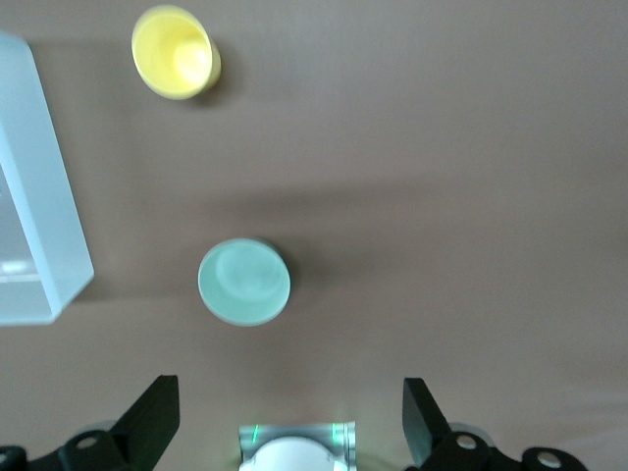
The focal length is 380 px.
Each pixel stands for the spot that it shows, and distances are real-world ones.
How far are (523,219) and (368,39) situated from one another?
0.309 m

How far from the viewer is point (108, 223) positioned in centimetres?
51.5

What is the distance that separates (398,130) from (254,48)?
7.71 inches

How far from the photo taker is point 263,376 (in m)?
0.617

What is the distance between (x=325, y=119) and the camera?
1.523 feet

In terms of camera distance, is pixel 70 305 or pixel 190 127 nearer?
pixel 190 127

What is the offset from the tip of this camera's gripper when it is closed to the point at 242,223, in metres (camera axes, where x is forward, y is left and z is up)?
(0.351, 0.090, 0.085)

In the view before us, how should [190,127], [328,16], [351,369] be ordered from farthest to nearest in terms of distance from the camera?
[351,369] > [190,127] > [328,16]

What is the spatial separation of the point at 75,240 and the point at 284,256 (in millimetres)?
279

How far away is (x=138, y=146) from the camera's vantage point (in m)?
0.476

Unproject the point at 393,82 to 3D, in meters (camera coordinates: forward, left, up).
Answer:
(0.447, -0.091, 0.185)

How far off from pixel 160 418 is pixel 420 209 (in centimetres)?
43.4

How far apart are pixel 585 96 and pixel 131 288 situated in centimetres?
64.9

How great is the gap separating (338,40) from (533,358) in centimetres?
55.2

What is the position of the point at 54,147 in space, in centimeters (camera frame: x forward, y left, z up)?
(46.8, 32.6, 11.4)

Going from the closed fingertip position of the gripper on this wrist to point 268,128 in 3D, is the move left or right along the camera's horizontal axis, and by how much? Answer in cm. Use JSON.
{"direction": "left", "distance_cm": 5.0}

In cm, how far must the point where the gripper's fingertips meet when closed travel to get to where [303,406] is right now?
52.4

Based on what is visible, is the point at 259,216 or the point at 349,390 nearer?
the point at 259,216

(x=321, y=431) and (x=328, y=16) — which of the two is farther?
(x=321, y=431)

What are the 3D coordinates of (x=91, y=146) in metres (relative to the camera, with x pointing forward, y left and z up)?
(0.476, 0.284, 0.117)

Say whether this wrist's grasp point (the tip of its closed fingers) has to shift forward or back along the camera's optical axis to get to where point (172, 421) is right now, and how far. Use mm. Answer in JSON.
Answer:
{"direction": "back", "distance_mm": 20}

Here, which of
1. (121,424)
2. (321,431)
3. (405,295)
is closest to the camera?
(121,424)

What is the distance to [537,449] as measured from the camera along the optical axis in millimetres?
100

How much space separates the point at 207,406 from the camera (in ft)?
2.106

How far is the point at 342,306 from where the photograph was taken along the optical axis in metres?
0.564

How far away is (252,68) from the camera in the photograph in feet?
1.454

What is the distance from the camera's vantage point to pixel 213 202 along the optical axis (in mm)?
505
